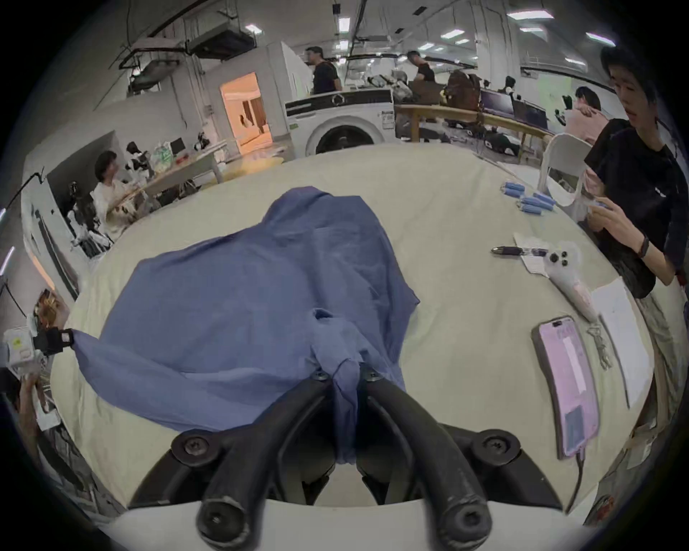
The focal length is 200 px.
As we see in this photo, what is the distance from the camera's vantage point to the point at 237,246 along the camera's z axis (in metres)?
0.322

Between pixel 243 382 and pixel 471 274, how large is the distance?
28.1 cm

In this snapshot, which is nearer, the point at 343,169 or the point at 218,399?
the point at 218,399

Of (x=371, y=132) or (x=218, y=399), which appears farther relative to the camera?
(x=371, y=132)

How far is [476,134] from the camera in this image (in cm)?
321.0

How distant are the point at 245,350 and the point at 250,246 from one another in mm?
182

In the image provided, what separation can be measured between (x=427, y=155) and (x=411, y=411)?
0.762 m

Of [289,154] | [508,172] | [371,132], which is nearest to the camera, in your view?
[508,172]

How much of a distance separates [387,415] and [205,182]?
4.181 m

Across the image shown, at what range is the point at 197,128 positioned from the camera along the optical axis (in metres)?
3.519

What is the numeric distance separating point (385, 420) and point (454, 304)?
180mm

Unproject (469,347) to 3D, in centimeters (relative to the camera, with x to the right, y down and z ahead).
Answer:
(12.4, 7.1, 17.1)

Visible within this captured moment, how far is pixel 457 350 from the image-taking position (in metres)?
0.171

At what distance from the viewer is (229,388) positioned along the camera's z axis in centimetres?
14.9

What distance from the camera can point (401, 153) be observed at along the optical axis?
0.627m

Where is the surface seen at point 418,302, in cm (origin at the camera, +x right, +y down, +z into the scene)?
(7.8, 2.8, 20.3)

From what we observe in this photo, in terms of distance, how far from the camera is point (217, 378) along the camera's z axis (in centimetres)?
15.5

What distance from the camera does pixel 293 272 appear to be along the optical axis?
0.263 metres

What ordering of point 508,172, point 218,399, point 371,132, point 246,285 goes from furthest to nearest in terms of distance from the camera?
point 371,132 → point 508,172 → point 246,285 → point 218,399

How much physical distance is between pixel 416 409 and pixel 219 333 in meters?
0.238

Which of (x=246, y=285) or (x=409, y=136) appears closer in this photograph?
(x=246, y=285)

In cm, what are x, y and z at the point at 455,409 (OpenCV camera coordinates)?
(9.6, 11.6, 13.5)

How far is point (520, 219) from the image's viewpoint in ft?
0.972
